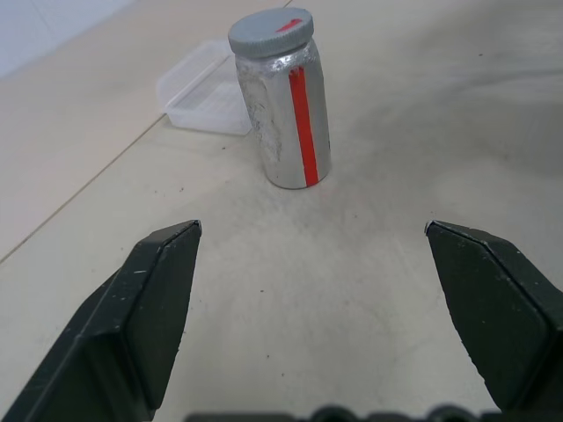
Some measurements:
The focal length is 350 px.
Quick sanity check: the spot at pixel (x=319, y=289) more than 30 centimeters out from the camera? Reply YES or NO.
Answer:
NO.
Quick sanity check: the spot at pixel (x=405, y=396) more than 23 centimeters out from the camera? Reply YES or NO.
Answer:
NO.
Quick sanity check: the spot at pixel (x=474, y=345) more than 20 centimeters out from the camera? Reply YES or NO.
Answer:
NO.
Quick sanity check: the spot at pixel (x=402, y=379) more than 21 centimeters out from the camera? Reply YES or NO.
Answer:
NO.
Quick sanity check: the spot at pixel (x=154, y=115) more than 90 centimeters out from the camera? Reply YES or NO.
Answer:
NO.
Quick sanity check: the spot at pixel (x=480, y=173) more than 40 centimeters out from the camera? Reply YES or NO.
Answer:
NO.
